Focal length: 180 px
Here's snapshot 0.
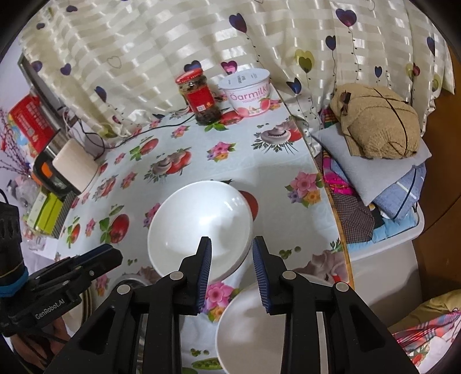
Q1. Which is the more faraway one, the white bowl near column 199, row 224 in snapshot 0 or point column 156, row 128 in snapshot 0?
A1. Point column 156, row 128 in snapshot 0 is the farther one.

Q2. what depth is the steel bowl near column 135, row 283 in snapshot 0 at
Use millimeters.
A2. It's about 186 mm away.

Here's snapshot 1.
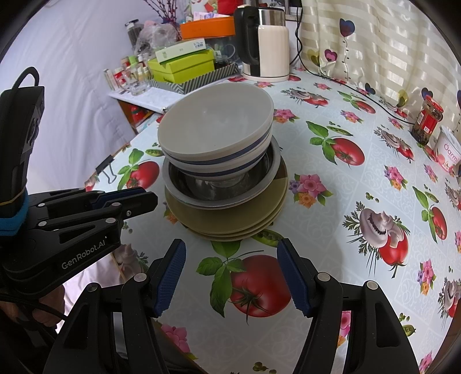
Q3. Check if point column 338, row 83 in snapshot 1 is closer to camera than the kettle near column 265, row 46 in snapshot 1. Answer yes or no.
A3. no

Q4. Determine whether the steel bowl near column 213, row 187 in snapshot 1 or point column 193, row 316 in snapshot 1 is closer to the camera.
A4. Going with point column 193, row 316 in snapshot 1.

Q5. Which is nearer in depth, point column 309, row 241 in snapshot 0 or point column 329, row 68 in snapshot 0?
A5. point column 309, row 241 in snapshot 0

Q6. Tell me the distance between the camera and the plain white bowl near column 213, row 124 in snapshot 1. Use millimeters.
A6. 169 mm, roughly.

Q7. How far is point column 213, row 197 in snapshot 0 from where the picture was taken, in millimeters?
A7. Roughly 172 mm.

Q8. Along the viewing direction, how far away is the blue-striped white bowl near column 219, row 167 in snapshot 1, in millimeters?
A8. 135 mm, roughly.

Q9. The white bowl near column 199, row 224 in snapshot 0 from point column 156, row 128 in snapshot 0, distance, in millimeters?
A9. Roughly 461 mm in a straight line.

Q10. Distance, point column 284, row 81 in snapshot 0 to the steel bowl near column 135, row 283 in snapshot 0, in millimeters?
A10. ~511 mm

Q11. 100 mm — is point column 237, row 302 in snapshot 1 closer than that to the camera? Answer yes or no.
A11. no

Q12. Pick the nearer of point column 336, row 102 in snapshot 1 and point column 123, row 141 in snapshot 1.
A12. Point column 336, row 102 in snapshot 1 is closer to the camera.

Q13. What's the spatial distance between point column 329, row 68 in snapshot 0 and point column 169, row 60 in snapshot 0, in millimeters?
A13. About 439 mm.

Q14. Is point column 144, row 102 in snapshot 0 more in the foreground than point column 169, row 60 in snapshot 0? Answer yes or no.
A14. no

